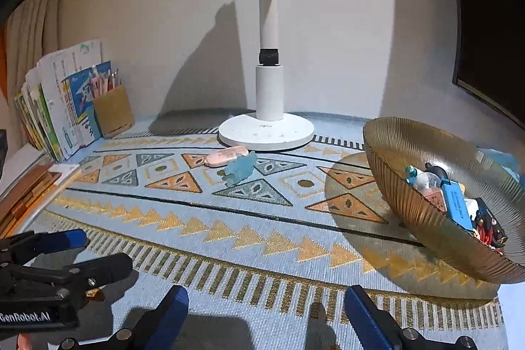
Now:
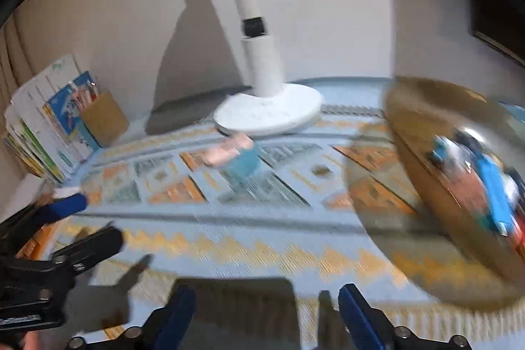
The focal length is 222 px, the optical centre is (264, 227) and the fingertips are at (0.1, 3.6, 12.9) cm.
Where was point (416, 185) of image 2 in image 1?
[391, 202]
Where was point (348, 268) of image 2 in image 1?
[322, 256]
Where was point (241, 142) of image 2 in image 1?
[240, 152]
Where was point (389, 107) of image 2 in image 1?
[373, 137]
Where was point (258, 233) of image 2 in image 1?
[246, 221]
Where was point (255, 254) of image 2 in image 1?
[241, 237]
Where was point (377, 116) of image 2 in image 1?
[359, 149]
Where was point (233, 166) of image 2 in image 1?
[230, 170]
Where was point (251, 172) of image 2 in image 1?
[245, 177]
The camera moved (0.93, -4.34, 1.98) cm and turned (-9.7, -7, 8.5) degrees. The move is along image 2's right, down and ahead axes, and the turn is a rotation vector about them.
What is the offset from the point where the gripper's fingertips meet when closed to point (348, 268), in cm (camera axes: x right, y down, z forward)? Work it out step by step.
Same point in image 1: (322, 256)
Lens distortion: small
Without the rotation = (322, 256) rotated by (9.7, 7, -8.5) degrees = (353, 207)
Shift in y = 207 - 268 = -61 px
Pixels from centre = 207 - 227 = -20 px
Depth = (focal length * move down - pixels from centre * move ahead) / shift = (222 * (-4.34) - (-20) * 1.98) / (-61) = (-963.48 - (-39.6)) / (-61) = -923.88 / (-61) = 15.1 cm
Right of the camera ≈ 6.0 cm
Down from the camera ≈ 3.0 cm
Offset = (right, down, depth) - fingertips = (6.0, 3.0, 15.1) - (0.1, 3.6, 12.9) = (5.9, -0.6, 2.2) cm
Would closing now pinch that exact spot? no
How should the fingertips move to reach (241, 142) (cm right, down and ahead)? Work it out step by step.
Same point in image 1: (240, 152)
Lens distortion: small
Without the rotation = (240, 152) rotated by (9.7, 7, -8.5) degrees = (252, 111)
Shift in y = 111 - 142 = -31 px
Pixels from centre = 111 - 227 = -116 px
Depth = (focal length * move down - pixels from centre * move ahead) / shift = (222 * (-4.34) - (-116) * 1.98) / (-31) = (-963.48 - (-229.68)) / (-31) = -733.8 / (-31) = 23.7 cm
Right of the camera ≈ -2.6 cm
Down from the camera ≈ -9.6 cm
Offset = (right, down, depth) - fingertips = (-2.6, -9.6, 23.7) - (0.1, 3.6, 12.9) = (-2.7, -13.2, 10.8) cm
Would closing now pinch that exact spot? no
